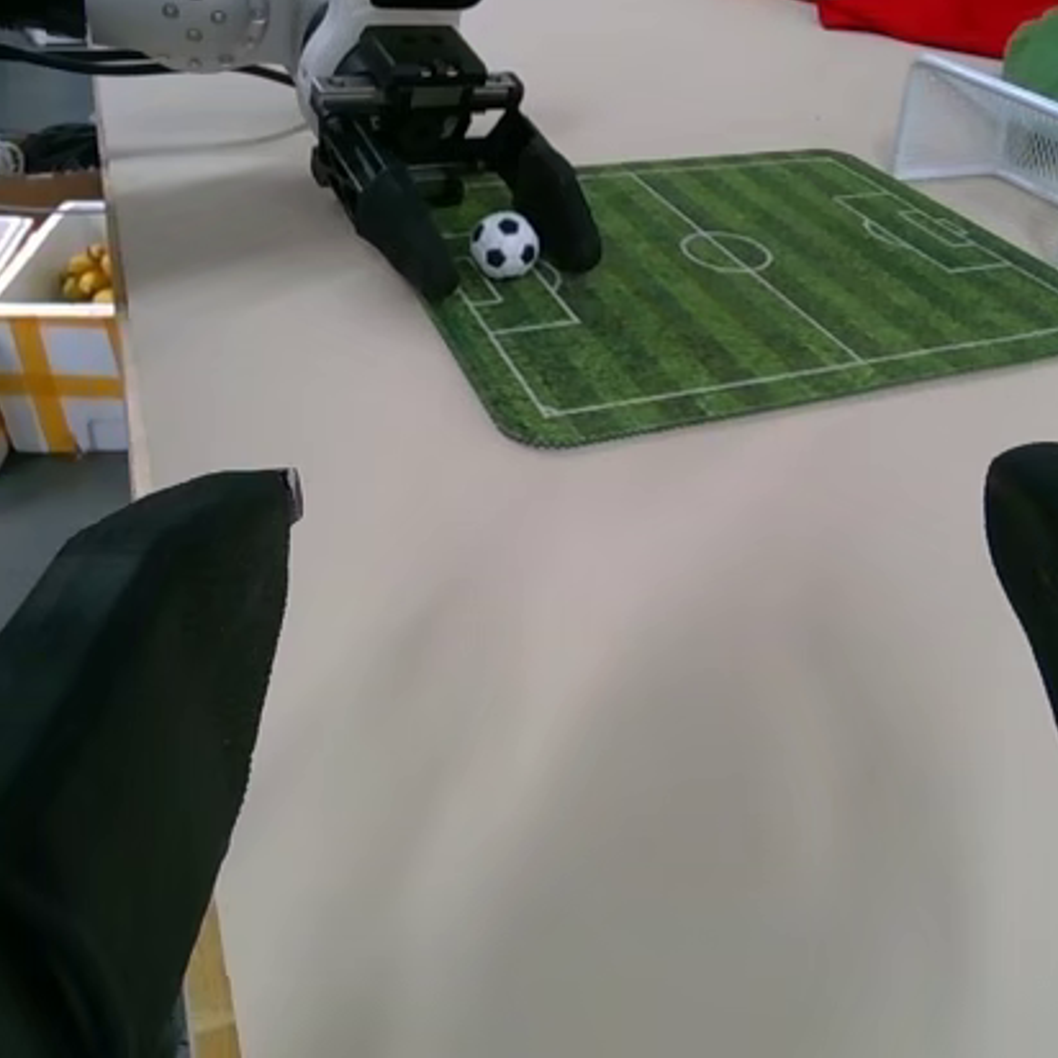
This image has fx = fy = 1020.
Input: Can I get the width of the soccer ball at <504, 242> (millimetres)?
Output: 22 mm.
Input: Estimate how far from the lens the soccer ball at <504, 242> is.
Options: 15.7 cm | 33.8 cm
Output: 33.8 cm
